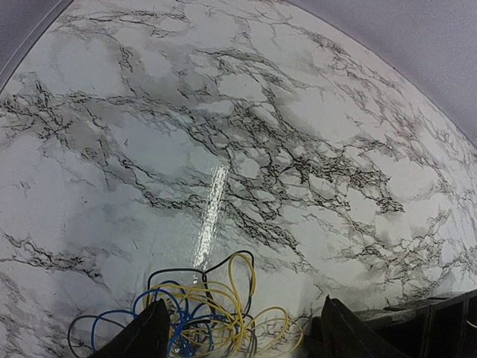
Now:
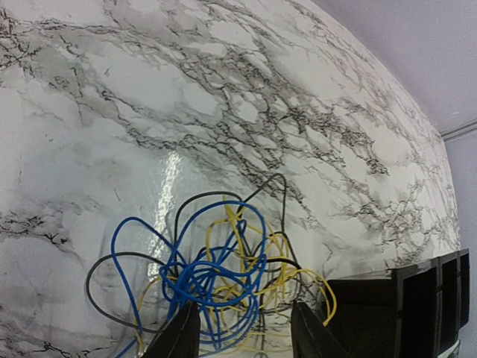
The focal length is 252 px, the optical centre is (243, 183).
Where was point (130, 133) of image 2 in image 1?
[145, 196]
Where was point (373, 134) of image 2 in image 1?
[389, 170]
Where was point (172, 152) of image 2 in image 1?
[179, 210]
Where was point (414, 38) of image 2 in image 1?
[445, 57]
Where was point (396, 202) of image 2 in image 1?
[409, 239]
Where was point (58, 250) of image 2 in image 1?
[92, 281]
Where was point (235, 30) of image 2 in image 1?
[244, 82]
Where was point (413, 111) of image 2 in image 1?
[446, 134]
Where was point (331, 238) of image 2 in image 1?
[323, 279]
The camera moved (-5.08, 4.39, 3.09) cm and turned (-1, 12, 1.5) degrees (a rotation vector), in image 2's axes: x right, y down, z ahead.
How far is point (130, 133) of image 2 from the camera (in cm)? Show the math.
In image 1: (145, 196)
Lens distortion: too large to triangulate
Estimated depth ~ 15.6 cm
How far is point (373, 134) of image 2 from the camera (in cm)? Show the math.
In image 1: (389, 170)
Lens distortion: too large to triangulate
Estimated depth ~ 34.0 cm
